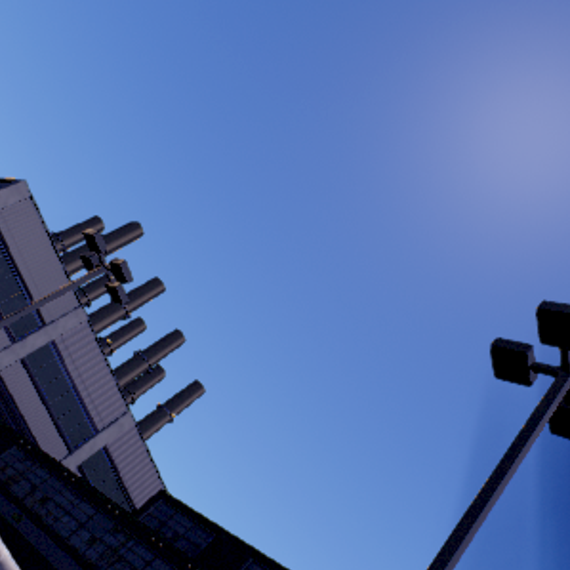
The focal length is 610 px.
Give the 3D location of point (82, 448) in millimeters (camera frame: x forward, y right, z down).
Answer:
(39055, -12180, 9886)

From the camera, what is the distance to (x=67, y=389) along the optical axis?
3815 centimetres

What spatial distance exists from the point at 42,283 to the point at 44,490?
13728 millimetres

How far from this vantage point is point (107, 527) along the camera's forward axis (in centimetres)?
2304

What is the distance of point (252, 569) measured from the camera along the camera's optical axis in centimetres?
2333

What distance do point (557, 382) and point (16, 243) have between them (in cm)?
3192

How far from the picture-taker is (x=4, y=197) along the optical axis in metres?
33.6

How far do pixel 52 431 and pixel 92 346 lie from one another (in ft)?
17.7

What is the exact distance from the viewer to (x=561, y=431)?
973cm

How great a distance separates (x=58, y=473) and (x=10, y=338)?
1159 cm

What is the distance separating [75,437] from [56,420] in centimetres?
188

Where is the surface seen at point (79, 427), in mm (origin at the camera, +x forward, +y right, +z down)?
(39034, -12426, 8608)

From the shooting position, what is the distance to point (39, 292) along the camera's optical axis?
3588 cm

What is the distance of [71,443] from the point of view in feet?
127

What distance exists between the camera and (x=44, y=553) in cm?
2257

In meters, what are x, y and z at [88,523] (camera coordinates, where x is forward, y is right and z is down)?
(23.51, -7.07, 8.64)

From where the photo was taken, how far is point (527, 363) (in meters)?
9.52

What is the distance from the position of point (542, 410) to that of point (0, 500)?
23895 millimetres
